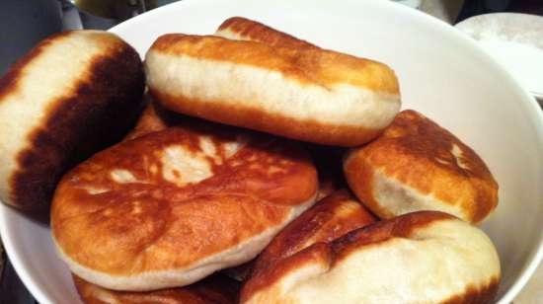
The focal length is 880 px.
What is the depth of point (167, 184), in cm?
40.6
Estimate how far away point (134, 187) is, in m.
0.404
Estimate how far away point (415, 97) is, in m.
0.494
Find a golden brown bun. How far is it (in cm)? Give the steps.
Location: (178, 205)
Edges: (53, 237), (314, 170)
Apparent size = sqrt((314 - 53)^2 + (237 - 170)^2) = 269 px
Actual size: about 12.0 cm
Distance = focal length * actual size / apparent size = 880 * 12.0 / 269 = 39.3 cm
